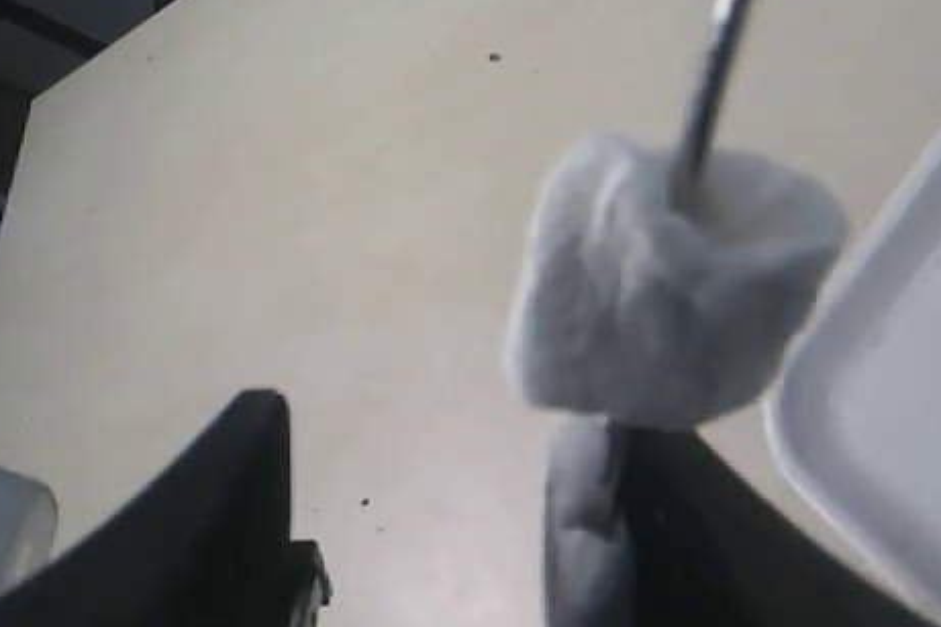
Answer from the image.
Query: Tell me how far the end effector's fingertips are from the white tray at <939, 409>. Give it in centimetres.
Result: Around 20.5 centimetres.
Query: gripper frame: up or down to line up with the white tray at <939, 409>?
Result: Down.
